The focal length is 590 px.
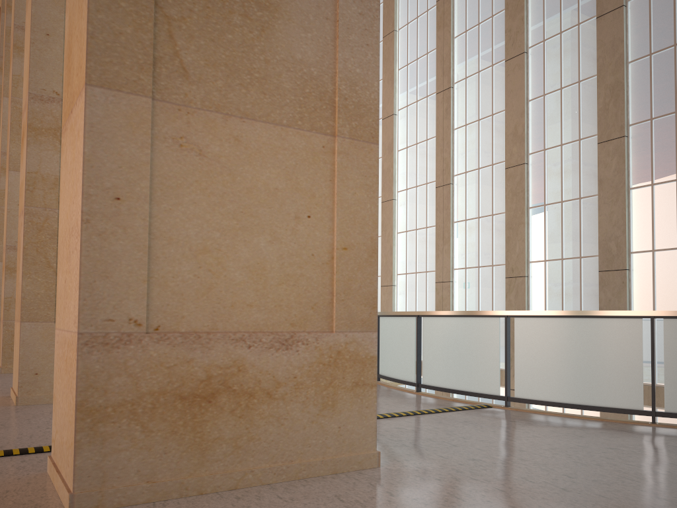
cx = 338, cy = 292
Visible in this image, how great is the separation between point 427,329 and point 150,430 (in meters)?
8.18

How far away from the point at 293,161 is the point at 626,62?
525 inches

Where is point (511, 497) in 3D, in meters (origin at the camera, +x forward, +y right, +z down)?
(5.27, 1.56, 1.85)

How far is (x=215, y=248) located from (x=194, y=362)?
1.07 meters

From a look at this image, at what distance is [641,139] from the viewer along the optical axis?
15.1 meters

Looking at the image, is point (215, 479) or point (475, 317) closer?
point (215, 479)

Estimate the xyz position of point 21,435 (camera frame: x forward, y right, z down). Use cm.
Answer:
(776, -420, 190)

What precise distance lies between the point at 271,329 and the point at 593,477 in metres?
3.62

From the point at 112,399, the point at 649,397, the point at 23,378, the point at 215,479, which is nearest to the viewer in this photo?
the point at 112,399

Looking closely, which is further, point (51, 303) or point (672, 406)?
point (51, 303)

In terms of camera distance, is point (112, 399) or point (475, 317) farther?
point (475, 317)

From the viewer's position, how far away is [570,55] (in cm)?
1697

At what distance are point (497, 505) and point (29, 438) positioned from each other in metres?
5.96

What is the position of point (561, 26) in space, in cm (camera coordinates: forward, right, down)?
(1724, 657, -784)

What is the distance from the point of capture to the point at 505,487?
560cm

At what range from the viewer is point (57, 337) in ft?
19.3

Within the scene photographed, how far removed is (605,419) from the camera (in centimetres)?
943

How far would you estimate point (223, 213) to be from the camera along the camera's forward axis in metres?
5.51

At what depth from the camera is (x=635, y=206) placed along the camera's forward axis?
15.2m

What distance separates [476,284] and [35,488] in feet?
53.8

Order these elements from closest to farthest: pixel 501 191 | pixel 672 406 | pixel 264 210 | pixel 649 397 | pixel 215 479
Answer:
pixel 215 479, pixel 264 210, pixel 672 406, pixel 649 397, pixel 501 191

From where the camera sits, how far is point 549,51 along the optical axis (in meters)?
17.6

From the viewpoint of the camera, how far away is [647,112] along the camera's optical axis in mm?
14974
